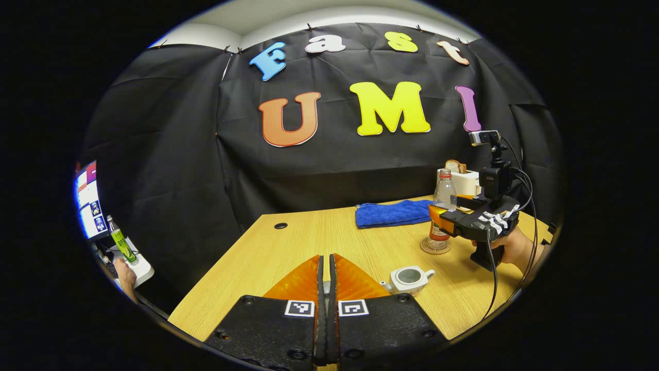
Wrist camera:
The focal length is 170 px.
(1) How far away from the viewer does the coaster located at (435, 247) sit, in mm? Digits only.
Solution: 314
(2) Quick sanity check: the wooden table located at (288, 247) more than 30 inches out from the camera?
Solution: No.
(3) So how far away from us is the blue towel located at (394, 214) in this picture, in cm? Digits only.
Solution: 51.7
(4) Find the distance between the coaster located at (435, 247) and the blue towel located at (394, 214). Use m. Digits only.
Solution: 0.216
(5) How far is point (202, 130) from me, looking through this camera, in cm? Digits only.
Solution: 56.9
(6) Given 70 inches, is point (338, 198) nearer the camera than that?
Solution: Yes.
